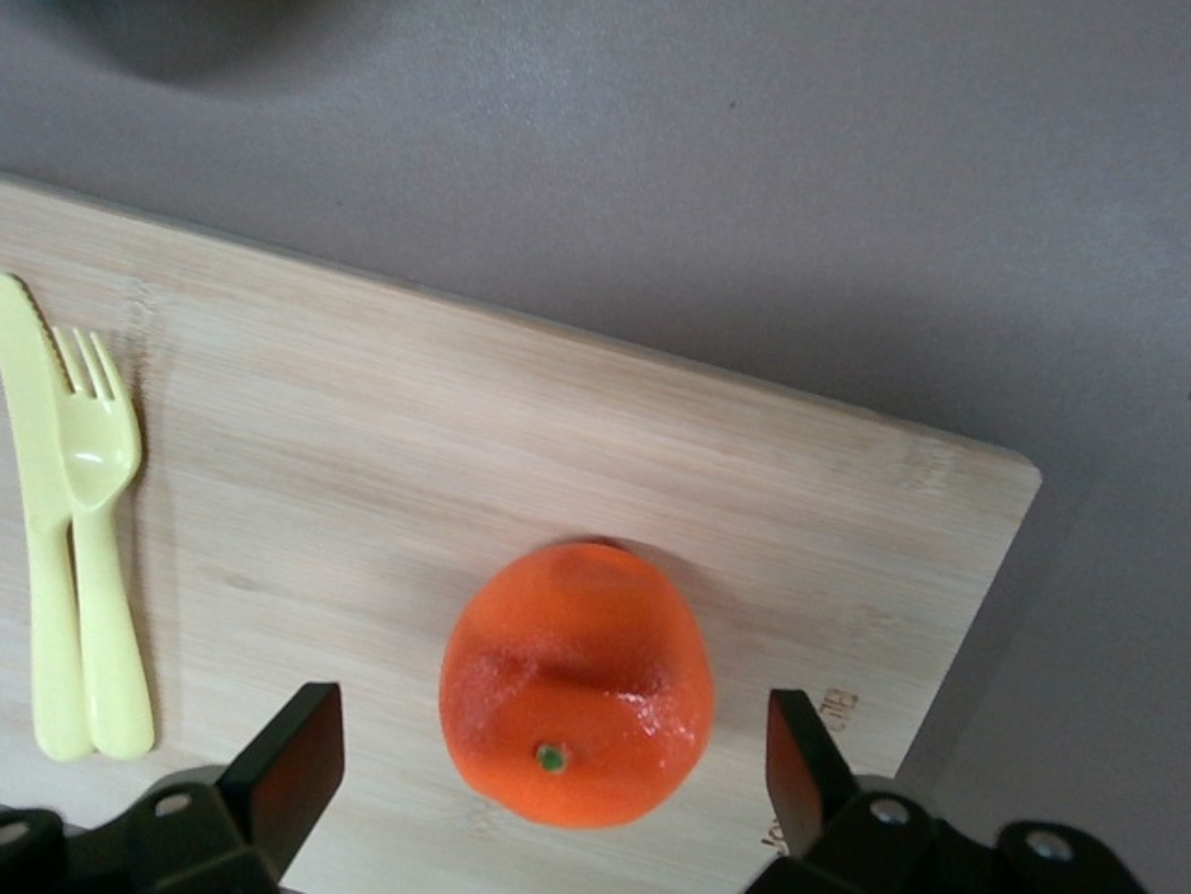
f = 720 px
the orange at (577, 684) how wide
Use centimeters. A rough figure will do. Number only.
7
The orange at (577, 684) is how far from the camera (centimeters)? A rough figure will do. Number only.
18
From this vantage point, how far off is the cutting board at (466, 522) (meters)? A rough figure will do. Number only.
0.22
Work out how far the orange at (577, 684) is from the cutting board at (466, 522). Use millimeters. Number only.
68
